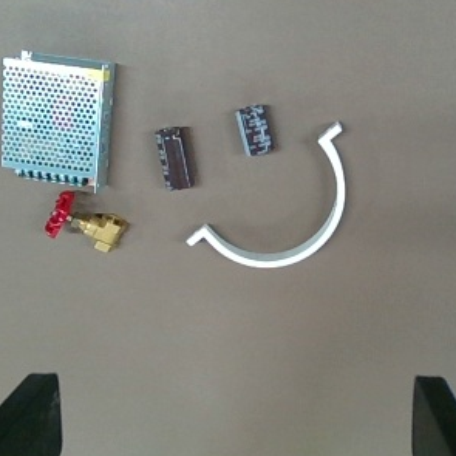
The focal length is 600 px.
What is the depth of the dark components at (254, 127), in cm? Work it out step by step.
Physical span ≈ 5.0 cm
Edges: (250, 105), (259, 155)
Apparent span = sqrt((259 - 250)^2 + (155 - 105)^2) = 51 px
Depth = focal length * physical span / apparent span = 600 * 5.0 / 51 = 58.8 cm
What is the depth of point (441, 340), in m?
0.663
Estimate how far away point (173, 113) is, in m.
0.618
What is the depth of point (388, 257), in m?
0.643
